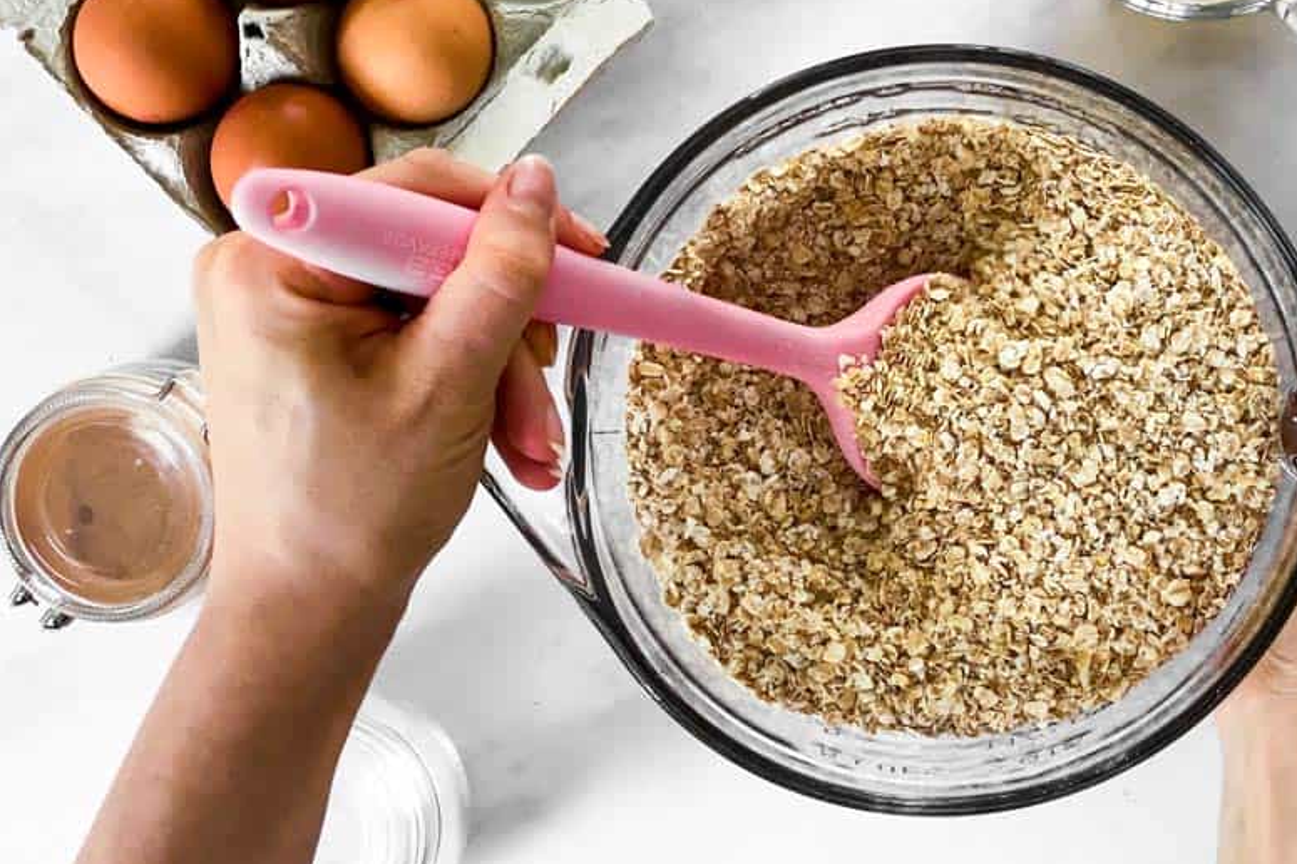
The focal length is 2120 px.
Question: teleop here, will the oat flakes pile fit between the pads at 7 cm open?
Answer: no

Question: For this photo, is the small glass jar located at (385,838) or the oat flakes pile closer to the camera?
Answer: the oat flakes pile

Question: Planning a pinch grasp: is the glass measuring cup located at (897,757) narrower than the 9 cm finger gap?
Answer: no

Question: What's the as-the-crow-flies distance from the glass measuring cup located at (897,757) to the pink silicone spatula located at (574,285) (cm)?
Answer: ~15.4 cm

